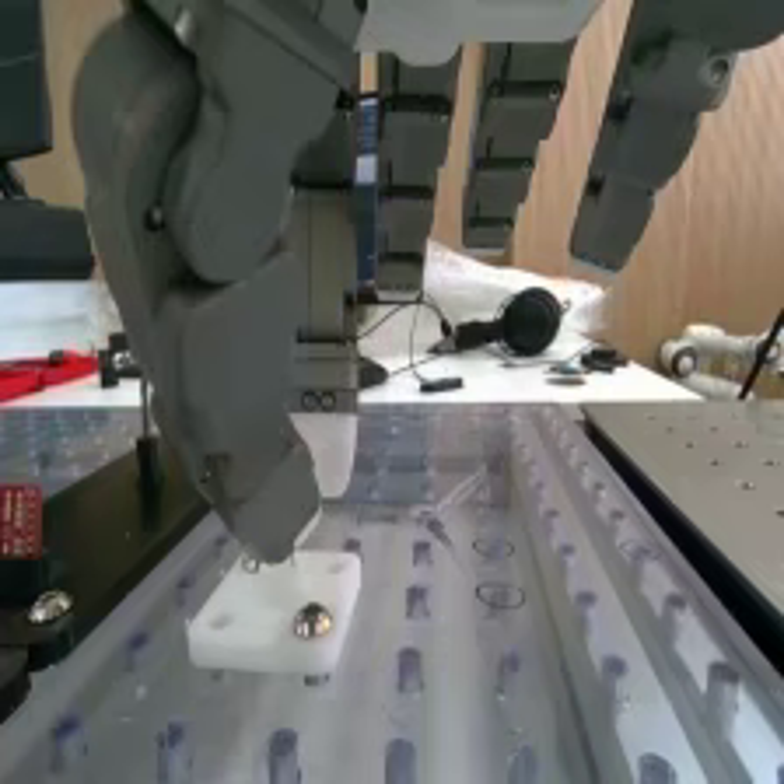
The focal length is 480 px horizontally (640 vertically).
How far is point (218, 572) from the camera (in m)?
0.159
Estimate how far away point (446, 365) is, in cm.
88.0
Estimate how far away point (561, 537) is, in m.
0.173
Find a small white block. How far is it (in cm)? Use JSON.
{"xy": [246, 624], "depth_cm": 12.3}
